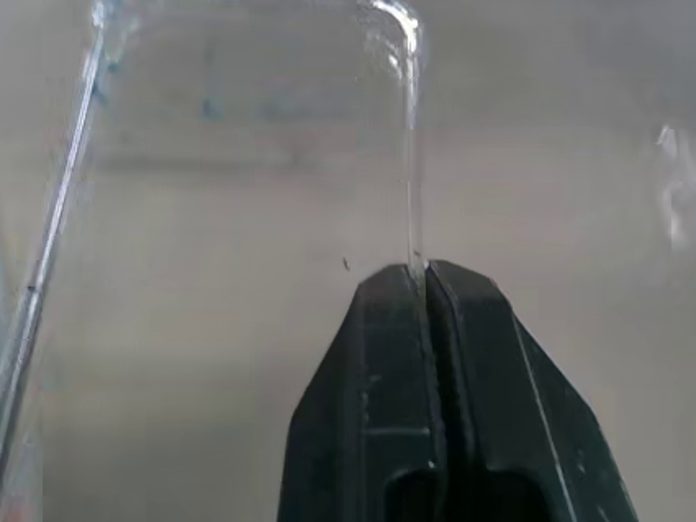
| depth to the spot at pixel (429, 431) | 2.4in |
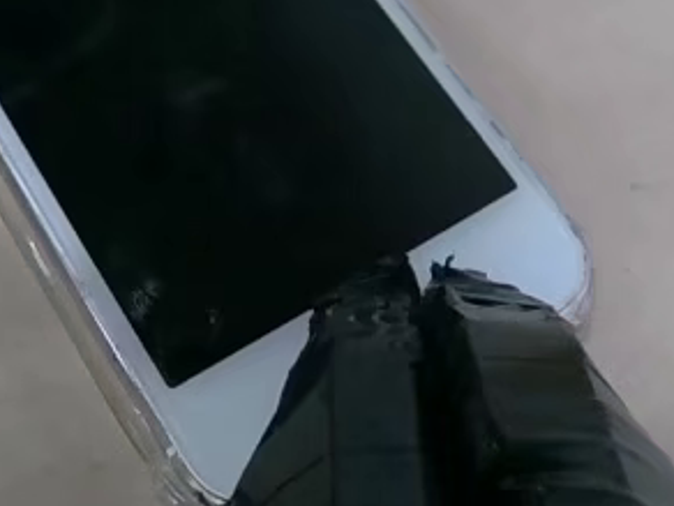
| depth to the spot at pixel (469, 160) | 4.3in |
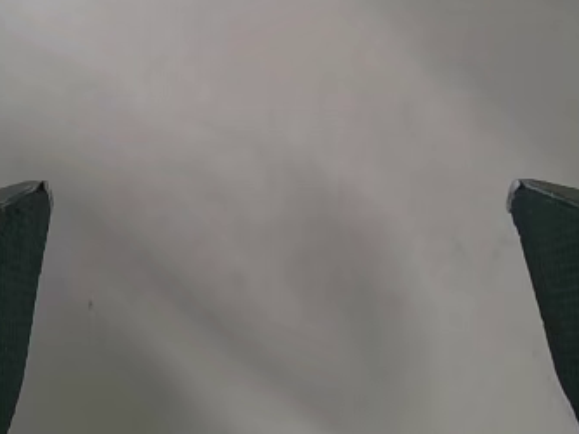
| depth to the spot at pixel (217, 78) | 6.7in |
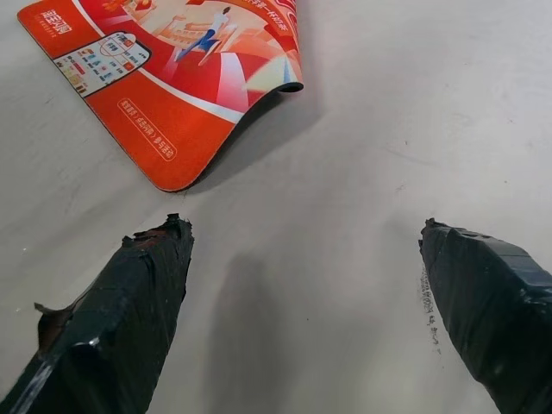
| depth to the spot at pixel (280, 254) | 4.9in |
